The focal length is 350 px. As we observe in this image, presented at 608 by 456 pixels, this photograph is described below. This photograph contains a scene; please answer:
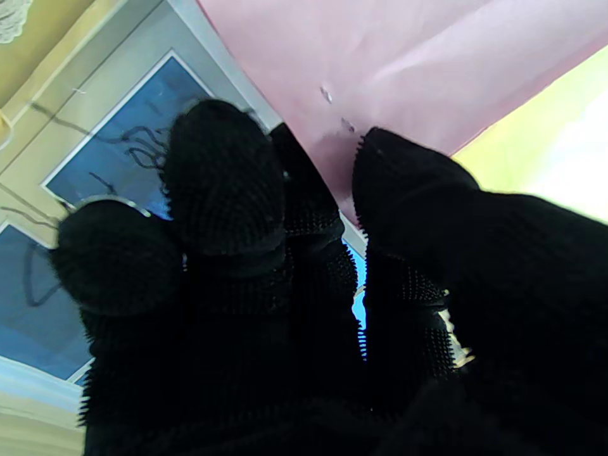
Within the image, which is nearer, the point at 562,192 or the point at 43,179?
the point at 43,179

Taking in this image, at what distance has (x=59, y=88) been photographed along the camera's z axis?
0.378 m

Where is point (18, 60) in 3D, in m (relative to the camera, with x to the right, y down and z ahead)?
(-0.292, -0.172, 0.364)

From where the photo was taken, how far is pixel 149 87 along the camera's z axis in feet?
1.279

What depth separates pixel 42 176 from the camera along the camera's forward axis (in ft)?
1.371

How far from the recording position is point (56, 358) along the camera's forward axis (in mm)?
550

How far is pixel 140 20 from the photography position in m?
0.360

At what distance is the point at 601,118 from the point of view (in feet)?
1.515

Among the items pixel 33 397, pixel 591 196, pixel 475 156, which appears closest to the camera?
pixel 475 156

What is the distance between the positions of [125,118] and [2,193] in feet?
0.579

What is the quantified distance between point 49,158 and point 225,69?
228 millimetres

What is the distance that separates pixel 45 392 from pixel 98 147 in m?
0.439

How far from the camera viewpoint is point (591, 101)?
0.448 meters

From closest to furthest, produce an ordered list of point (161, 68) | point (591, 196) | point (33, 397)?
point (161, 68) < point (591, 196) < point (33, 397)

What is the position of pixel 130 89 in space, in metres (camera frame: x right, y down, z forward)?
(-0.190, -0.152, 0.388)

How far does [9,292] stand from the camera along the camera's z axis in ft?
1.586

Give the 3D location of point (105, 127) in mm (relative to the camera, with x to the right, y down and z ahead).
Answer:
(-225, -114, 402)

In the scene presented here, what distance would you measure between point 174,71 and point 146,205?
0.552 feet

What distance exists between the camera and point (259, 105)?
0.414 metres

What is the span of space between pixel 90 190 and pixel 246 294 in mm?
433

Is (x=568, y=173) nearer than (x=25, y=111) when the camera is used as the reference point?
No

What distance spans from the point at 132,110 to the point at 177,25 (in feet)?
0.344
